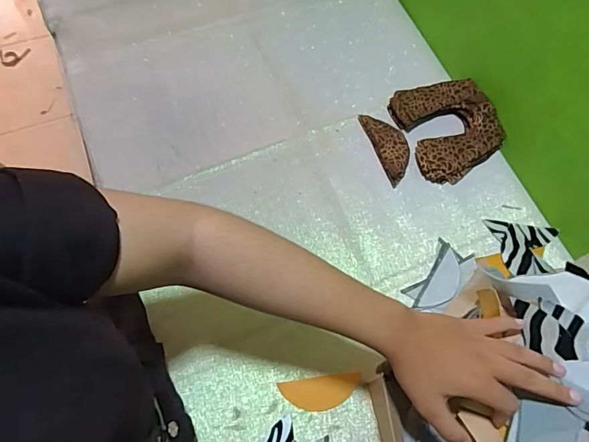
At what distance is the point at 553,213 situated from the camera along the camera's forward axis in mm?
625

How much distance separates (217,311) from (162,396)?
0.157 metres

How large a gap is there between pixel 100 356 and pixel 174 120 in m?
0.493

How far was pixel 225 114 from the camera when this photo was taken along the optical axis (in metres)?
0.691

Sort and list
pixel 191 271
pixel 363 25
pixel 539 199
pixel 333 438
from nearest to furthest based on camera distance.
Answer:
pixel 191 271 < pixel 333 438 < pixel 539 199 < pixel 363 25

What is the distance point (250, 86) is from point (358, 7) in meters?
0.275

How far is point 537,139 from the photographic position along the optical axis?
0.610m

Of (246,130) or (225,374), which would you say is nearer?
(225,374)

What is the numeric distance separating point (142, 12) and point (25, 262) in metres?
0.681

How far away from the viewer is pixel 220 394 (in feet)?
1.748

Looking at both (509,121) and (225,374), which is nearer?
(225,374)

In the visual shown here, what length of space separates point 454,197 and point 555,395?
343mm

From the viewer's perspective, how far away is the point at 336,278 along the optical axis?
0.369 metres

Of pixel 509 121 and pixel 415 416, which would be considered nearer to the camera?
pixel 415 416

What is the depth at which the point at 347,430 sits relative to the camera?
1.711ft

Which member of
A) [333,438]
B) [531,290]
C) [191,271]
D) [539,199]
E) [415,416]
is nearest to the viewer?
[191,271]

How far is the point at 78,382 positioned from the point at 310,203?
1.435 ft

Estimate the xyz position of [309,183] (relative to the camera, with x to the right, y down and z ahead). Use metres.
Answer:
(0.023, -0.057, 0.649)

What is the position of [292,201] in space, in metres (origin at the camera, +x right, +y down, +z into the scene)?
(-0.002, -0.028, 0.639)

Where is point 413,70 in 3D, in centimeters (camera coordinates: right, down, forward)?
(20.7, -26.2, 75.1)

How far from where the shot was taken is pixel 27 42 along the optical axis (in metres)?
1.627

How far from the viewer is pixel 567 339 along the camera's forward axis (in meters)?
0.381

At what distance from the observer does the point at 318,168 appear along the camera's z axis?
661 mm
